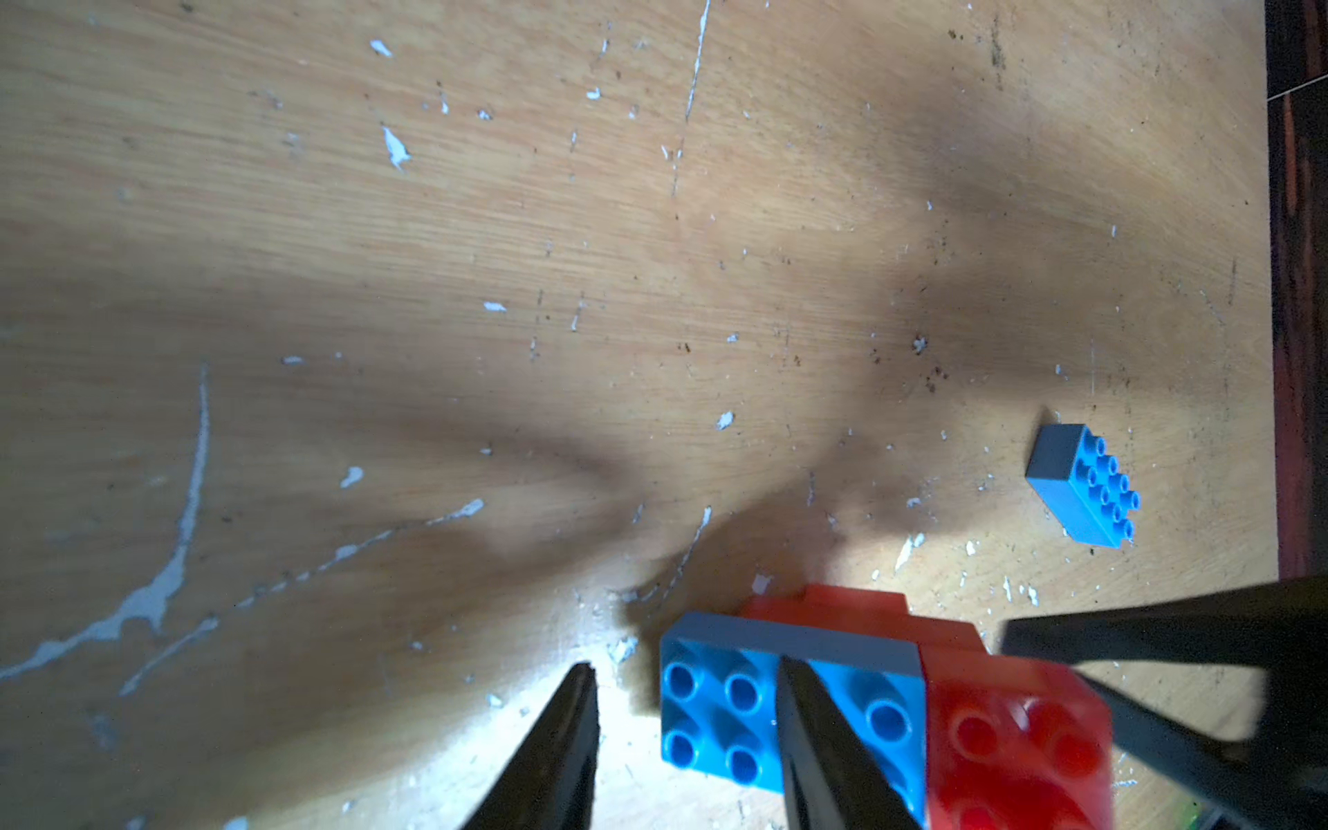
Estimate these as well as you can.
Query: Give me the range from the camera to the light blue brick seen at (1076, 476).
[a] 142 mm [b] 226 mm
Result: b
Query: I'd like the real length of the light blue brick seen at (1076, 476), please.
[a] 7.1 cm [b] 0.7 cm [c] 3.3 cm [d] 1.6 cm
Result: a
